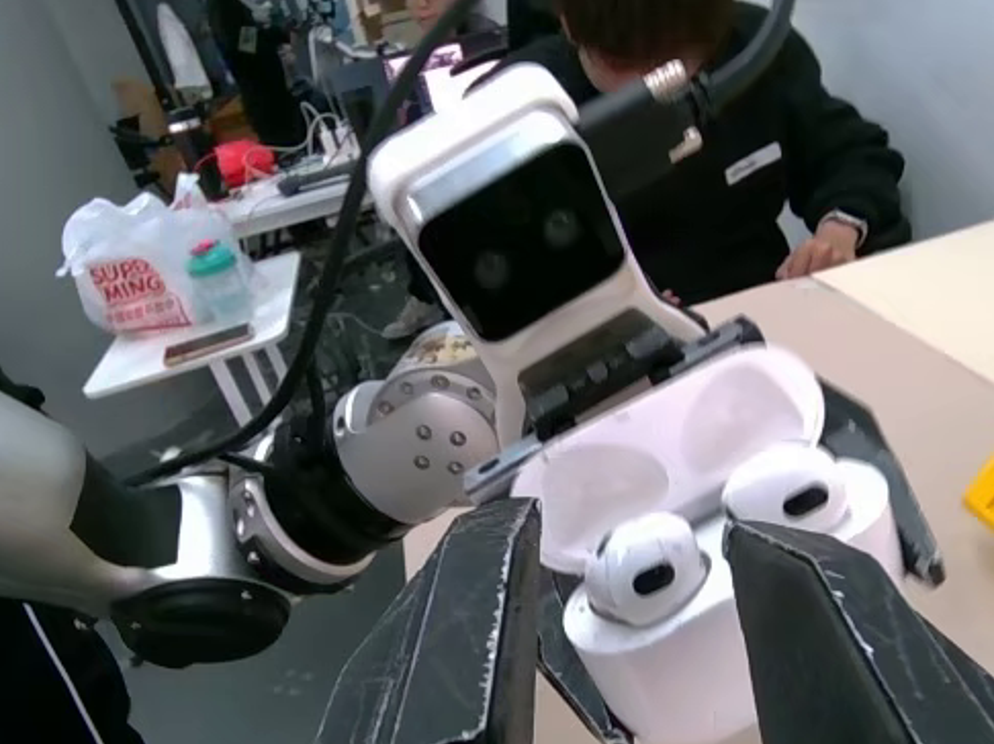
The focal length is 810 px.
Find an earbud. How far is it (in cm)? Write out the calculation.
Location: (647, 571)
Opposite edges: (587, 598), (698, 546)
Apparent size = √((698 - 587)² + (598 - 546)²) = 123 px
True size ≈ 1.9 cm
Depth = focal length × true size / apparent size = 810 × 1.9 / 123 = 12.5 cm
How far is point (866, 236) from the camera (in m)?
0.988
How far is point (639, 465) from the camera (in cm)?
13.3
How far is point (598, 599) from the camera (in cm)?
12.2
